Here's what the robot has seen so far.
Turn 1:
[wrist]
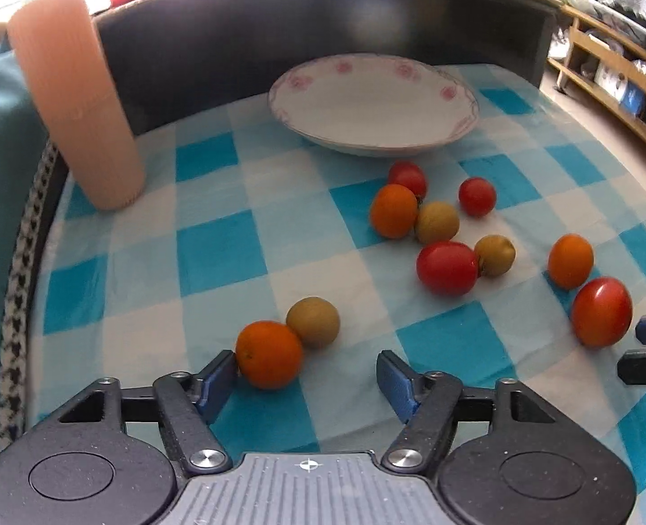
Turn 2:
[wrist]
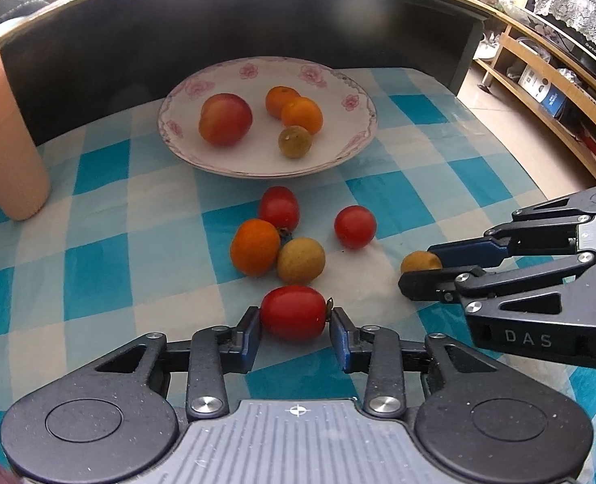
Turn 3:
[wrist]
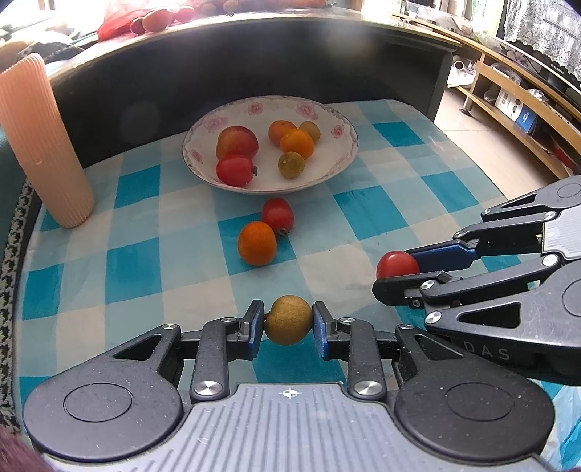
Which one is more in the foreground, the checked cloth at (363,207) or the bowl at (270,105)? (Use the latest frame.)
checked cloth

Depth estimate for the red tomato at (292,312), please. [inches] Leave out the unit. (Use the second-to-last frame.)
5.5

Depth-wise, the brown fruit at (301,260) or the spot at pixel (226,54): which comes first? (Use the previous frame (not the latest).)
brown fruit at (301,260)

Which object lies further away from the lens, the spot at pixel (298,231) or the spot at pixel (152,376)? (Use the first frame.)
spot at pixel (298,231)

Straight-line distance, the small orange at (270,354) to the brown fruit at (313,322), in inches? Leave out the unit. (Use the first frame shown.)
1.1

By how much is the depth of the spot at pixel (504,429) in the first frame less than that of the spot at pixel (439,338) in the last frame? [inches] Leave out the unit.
1.1

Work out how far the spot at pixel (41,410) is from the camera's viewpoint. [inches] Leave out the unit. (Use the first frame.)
5.4

